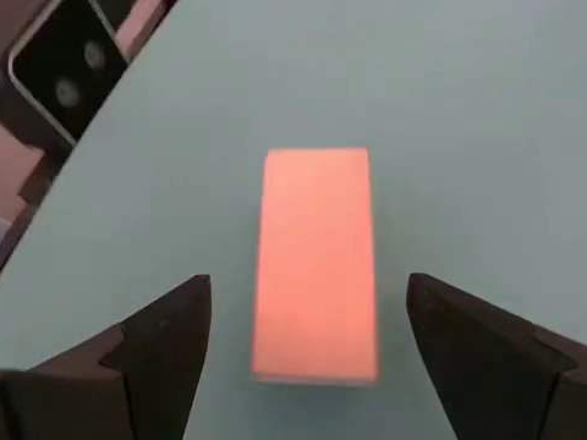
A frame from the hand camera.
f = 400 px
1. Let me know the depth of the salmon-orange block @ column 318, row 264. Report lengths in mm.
104 mm
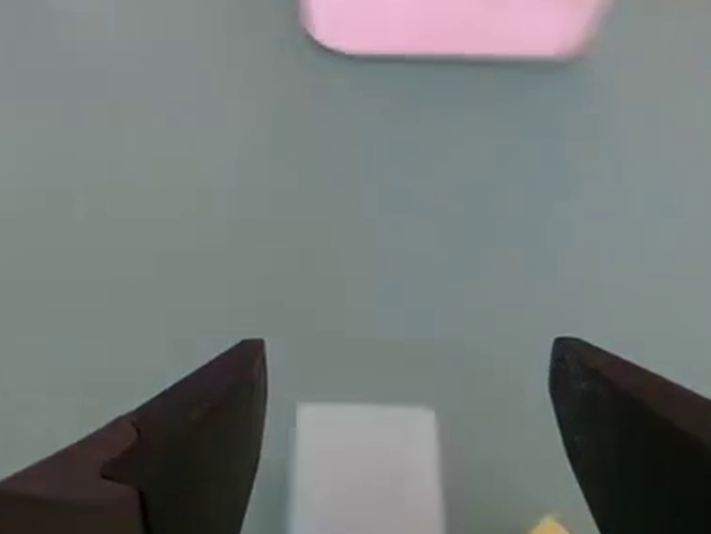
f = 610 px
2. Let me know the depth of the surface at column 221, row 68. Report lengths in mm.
253 mm
